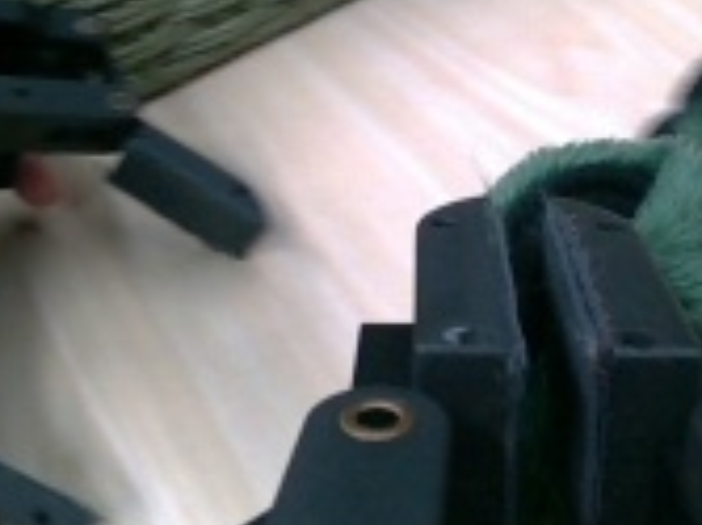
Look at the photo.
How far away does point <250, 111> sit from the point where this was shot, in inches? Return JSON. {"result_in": 11.5}
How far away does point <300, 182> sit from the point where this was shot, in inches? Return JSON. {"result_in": 10.4}
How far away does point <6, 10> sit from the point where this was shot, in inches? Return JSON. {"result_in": 8.7}
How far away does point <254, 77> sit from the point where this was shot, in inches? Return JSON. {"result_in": 11.8}
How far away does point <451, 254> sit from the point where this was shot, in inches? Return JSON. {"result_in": 3.5}
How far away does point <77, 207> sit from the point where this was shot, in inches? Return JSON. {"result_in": 11.2}
